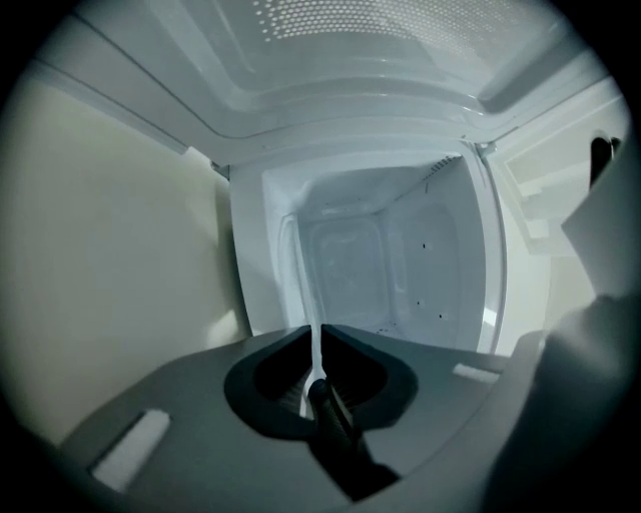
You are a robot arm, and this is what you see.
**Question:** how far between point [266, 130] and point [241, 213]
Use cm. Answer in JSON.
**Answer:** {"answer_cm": 5.6}

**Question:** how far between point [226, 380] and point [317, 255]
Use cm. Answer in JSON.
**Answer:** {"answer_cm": 30.8}

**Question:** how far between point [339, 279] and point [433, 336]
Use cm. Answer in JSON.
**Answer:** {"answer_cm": 22.1}

